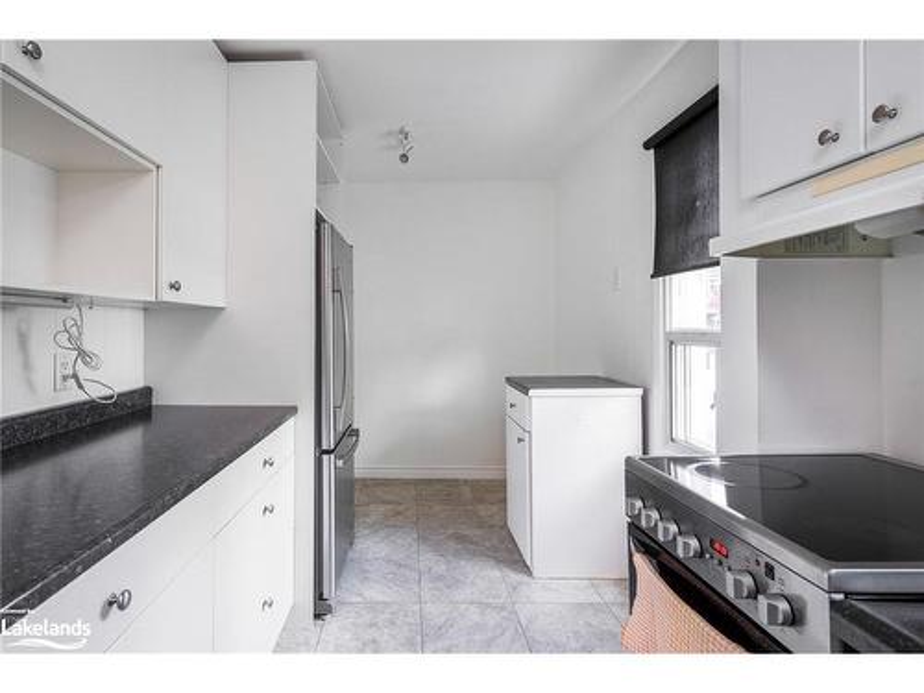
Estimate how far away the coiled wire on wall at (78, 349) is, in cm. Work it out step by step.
Endpoints: (72, 305), (112, 403)
Real span: about 34.5 cm
Span in the image = sqrt((112 - 72)^2 + (403 - 305)^2) = 106 px
Focal length: about 540 px
Distance = focal length * real span / span in the image = 540 * 34.5 / 106 = 175.8 cm
